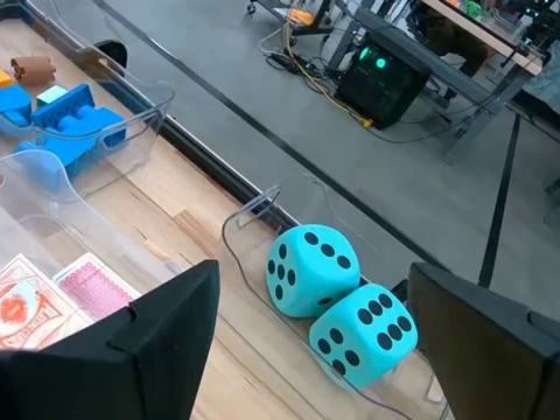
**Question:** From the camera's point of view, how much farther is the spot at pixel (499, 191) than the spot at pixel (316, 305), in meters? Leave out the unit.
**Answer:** 2.59

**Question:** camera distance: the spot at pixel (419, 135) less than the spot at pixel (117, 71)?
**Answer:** no

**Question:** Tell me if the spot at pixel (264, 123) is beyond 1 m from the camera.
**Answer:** yes

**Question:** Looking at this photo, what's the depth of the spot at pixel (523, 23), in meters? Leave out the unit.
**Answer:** 2.66

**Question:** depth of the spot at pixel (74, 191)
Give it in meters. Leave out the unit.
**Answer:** 0.40

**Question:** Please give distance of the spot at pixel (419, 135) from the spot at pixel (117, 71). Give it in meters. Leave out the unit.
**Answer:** 2.90

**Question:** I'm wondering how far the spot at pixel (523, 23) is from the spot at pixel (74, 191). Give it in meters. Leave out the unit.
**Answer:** 3.25

